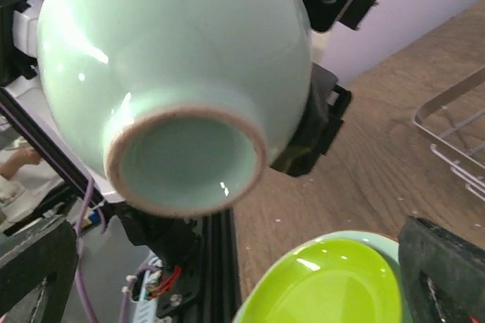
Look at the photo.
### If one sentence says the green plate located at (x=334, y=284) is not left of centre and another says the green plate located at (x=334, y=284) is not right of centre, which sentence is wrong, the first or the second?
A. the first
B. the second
B.

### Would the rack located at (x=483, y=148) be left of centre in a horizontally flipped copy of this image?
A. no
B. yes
B.

